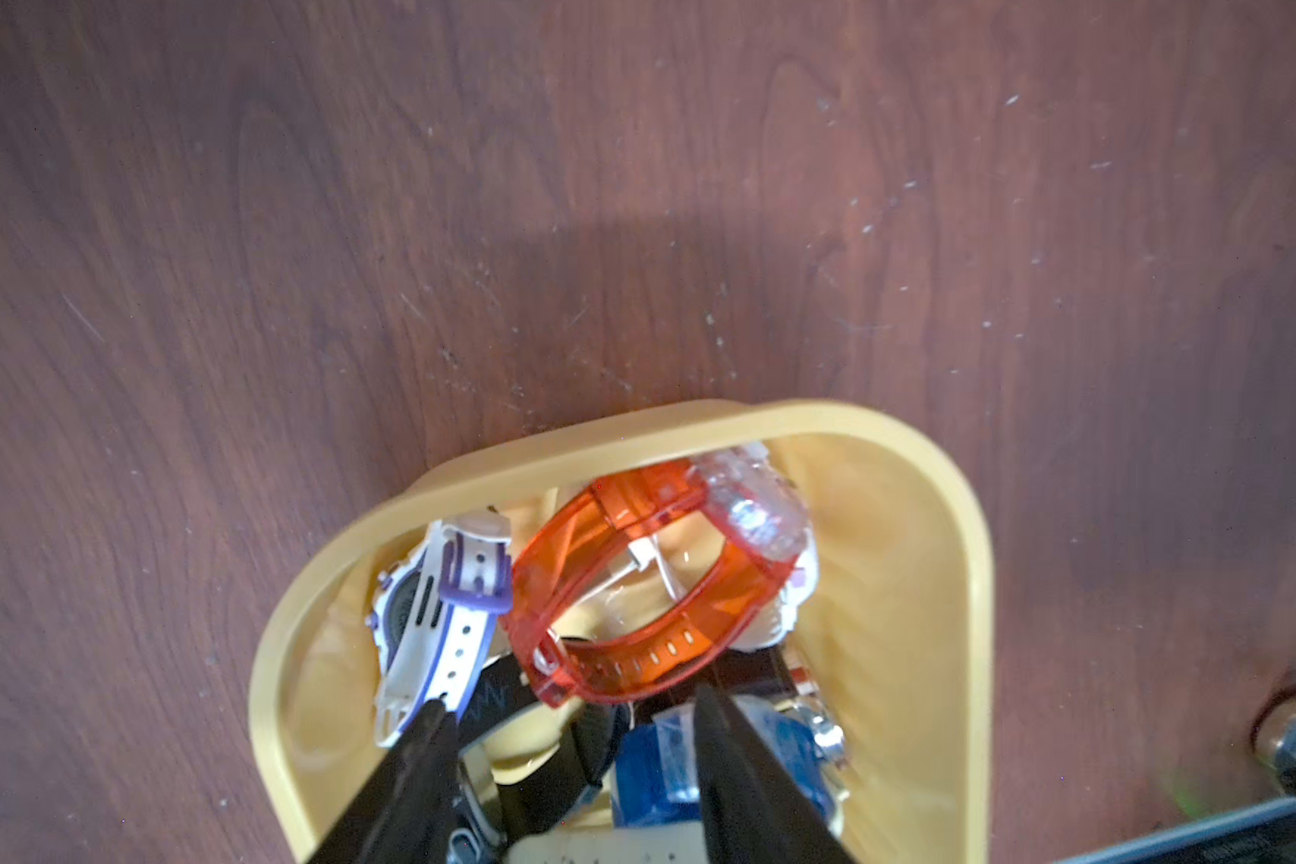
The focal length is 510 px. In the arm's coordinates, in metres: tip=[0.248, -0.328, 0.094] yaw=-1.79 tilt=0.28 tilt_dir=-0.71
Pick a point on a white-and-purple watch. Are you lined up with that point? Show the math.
White-and-purple watch: pixel (444, 623)
Spot straight below the gripper: (563, 591)
Error right in the image ≈ -0.029 m
Error up in the image ≈ -0.001 m
Image right, in the arm's axes = (cos(yaw), sin(yaw)) = (cos(-1.79), sin(-1.79)) = (-0.217, -0.976)
Image up, in the arm's axes = (-sin(yaw), cos(yaw)) = (0.976, -0.217)
Move = error right · image right + error up · image up = -0.029 · (-0.217, -0.976) + (-0.001) · (0.976, -0.217) = (0.005, 0.029) m
Goal = tip + move = (0.248, -0.328) + (0.005, 0.029) = (0.253, -0.299) m
Distance to move = √(0.005² + 0.029²) = 0.029 m
Lined up (within 0.02 m)? 0.029 ≥ 0.02, so no
